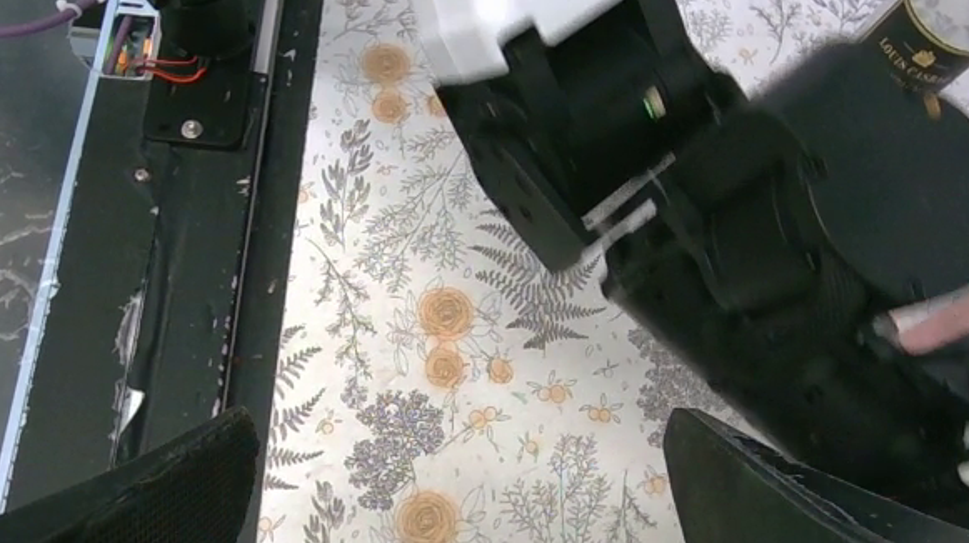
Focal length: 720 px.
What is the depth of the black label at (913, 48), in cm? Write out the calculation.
True span ≈ 7.3 cm
Opposite edges: (879, 20), (951, 79)
Span in the image = √((951 - 879)² + (79 - 20)²) = 93 px
Depth = focal length × true span / span in the image = 720 × 7.3 / 93 = 56.5 cm
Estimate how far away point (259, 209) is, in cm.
53.3
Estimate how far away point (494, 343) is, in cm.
52.3
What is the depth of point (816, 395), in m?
0.234
